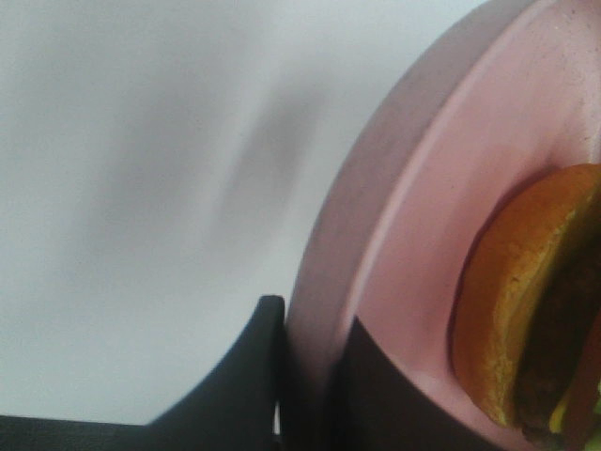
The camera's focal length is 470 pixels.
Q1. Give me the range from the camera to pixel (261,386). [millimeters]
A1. 78 mm.

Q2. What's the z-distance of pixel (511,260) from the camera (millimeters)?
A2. 137 mm.

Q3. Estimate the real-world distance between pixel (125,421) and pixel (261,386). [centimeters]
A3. 16.9 cm.

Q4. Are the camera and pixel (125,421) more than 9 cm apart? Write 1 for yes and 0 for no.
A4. 1

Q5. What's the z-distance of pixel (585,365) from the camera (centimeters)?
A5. 12.8 cm.

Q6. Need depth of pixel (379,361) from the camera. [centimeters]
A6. 8.7 cm.

